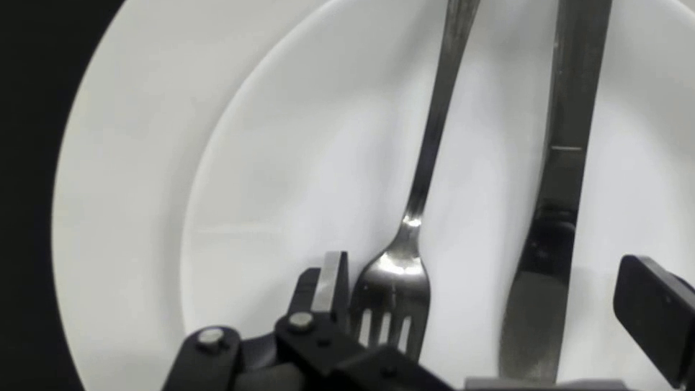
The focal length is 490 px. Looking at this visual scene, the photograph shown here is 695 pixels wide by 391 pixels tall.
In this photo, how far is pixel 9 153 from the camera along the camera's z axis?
0.163 meters

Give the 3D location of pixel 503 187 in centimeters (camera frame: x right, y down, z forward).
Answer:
(5.2, -0.3, 16.0)

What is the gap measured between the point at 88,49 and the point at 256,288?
0.090 metres

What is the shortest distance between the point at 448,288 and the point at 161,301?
90mm

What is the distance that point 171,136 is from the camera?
0.146m

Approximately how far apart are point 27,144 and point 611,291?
197 mm

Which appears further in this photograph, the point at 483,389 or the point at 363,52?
the point at 363,52

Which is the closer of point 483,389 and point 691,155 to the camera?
point 483,389

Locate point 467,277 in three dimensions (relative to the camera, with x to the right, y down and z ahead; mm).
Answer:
(40, 28, 163)

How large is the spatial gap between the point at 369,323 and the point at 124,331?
7.5cm

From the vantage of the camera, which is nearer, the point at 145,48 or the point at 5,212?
the point at 145,48

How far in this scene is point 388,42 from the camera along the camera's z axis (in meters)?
0.152

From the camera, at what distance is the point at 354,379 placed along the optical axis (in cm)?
8.9

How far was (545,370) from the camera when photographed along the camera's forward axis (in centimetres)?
16.1

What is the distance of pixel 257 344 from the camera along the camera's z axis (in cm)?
11.5

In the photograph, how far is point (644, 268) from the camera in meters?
0.135

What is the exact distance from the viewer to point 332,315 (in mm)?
121
